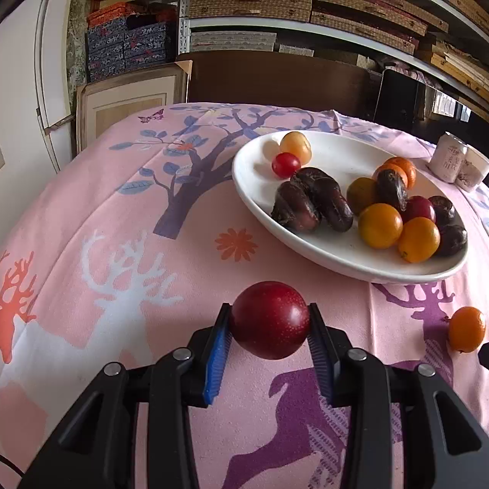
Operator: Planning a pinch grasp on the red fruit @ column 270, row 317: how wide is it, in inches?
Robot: Approximately 1.4 inches.
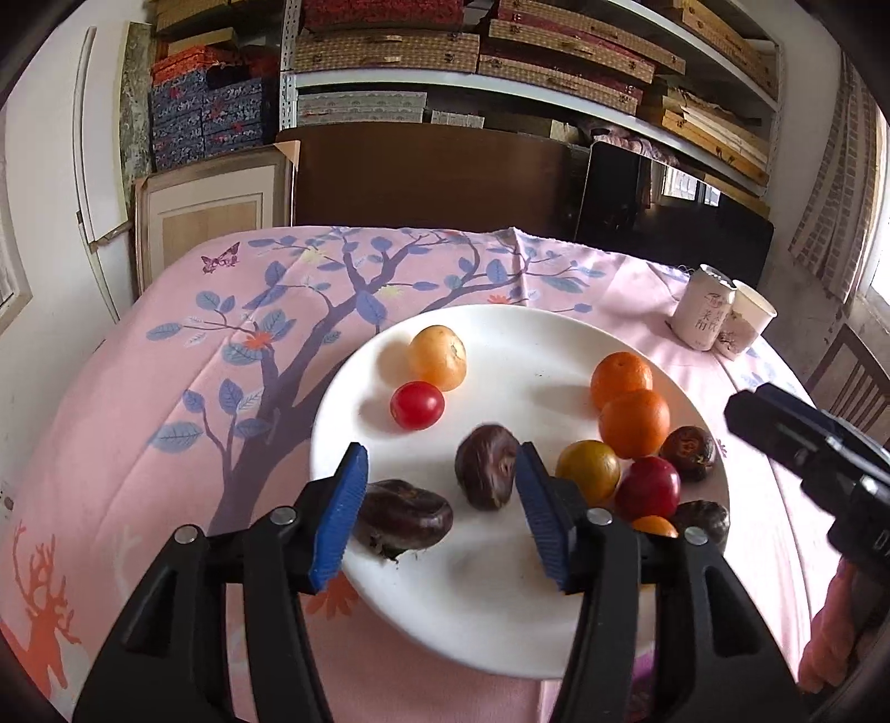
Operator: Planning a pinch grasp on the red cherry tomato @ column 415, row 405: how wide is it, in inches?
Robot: Approximately 1.2 inches.
